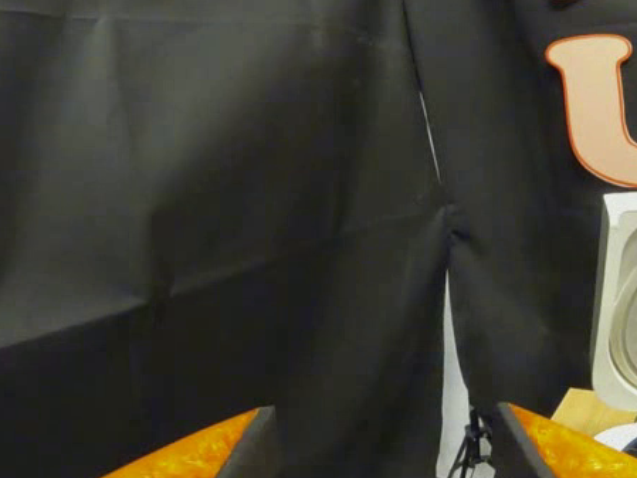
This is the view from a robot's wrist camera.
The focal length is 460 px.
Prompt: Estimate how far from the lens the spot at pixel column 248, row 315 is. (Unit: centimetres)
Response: 63.2 cm

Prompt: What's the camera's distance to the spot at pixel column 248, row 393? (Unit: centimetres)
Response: 64.3 cm

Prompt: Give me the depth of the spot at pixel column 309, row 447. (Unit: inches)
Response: 29.4 in

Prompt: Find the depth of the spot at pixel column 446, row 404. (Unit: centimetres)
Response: 109.1 cm

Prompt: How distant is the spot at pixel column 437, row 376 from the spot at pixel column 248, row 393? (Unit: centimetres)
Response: 55.8 cm

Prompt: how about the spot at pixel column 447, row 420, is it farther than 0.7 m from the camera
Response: yes

